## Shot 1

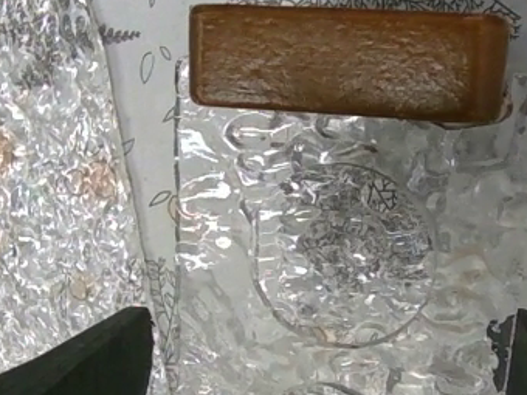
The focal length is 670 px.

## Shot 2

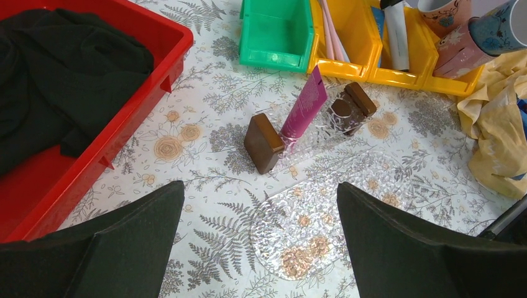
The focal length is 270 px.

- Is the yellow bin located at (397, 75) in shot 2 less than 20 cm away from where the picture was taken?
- No
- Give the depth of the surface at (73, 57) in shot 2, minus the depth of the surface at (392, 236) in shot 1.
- 13.8 cm
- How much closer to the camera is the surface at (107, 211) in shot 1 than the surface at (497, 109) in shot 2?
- 27.3 cm
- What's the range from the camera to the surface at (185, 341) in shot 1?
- 23.7 cm
